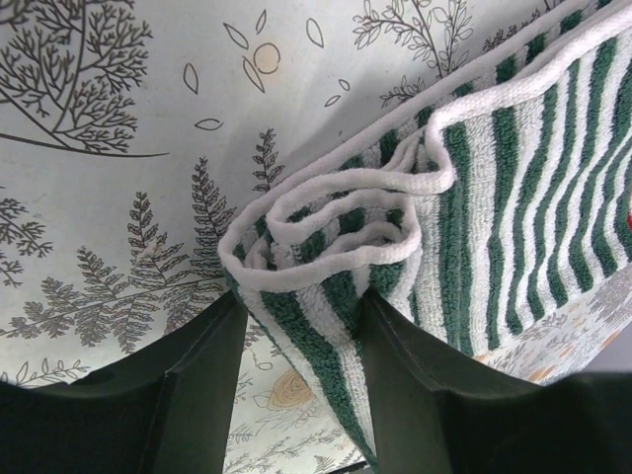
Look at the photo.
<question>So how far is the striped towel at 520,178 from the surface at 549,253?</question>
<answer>~8.3 cm</answer>
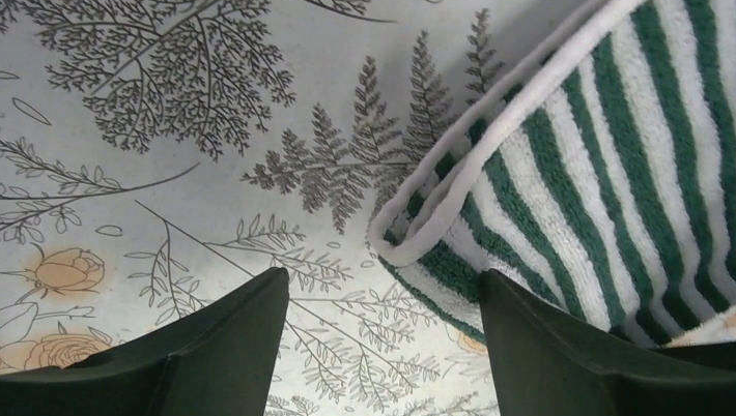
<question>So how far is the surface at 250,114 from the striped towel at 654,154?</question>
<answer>~13.7 cm</answer>
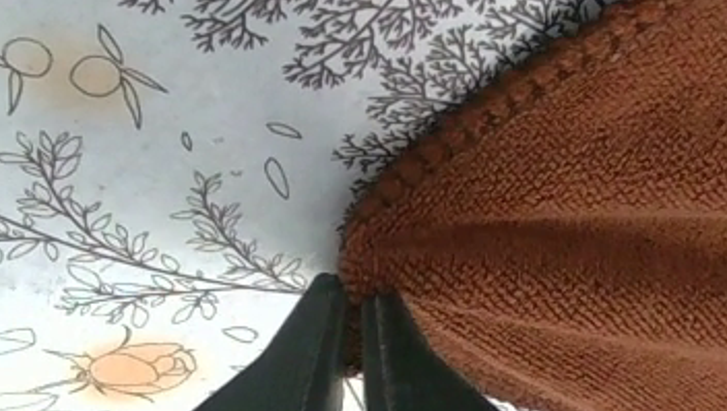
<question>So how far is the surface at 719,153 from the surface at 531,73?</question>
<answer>~3.7 cm</answer>
